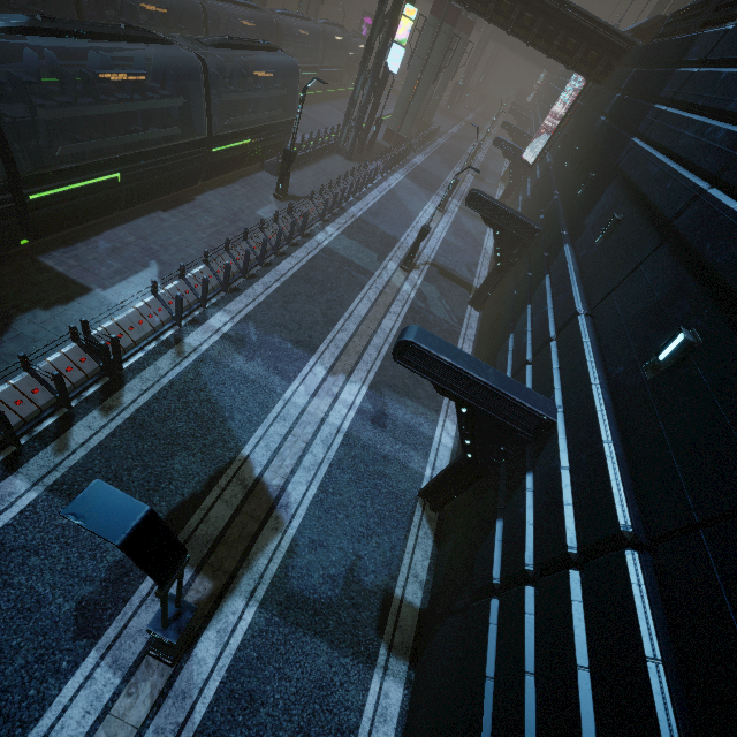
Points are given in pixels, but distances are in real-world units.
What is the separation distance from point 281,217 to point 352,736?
17.5m

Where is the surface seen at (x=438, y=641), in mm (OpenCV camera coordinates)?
(1464, 5749, 7746)

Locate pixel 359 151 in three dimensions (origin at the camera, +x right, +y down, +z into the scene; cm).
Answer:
(-67, -1691, 2870)

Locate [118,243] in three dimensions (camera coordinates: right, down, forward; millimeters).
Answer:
(-8804, -4392, 12953)

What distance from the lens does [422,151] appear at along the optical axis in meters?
37.0

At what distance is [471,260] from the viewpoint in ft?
78.1

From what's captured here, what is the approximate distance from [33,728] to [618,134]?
21.4 metres

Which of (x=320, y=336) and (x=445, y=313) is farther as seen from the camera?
(x=445, y=313)

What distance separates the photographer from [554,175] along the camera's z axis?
20.9m

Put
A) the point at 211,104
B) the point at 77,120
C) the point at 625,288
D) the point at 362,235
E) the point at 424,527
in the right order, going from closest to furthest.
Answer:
the point at 625,288 → the point at 424,527 → the point at 77,120 → the point at 211,104 → the point at 362,235

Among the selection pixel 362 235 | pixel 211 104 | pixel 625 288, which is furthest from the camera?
pixel 362 235

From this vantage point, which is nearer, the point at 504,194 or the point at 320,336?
the point at 320,336

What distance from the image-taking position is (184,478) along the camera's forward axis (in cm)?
879

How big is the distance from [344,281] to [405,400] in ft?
21.7

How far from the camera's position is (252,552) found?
8352 mm

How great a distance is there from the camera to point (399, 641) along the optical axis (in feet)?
27.1

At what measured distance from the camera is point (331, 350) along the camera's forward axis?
13.5 meters

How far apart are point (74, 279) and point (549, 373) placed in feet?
45.5

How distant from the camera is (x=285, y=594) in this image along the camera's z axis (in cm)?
803

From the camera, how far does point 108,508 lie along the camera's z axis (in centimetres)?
305

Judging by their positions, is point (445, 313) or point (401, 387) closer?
point (401, 387)

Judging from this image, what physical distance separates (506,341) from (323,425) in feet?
23.1

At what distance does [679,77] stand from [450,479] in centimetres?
1349
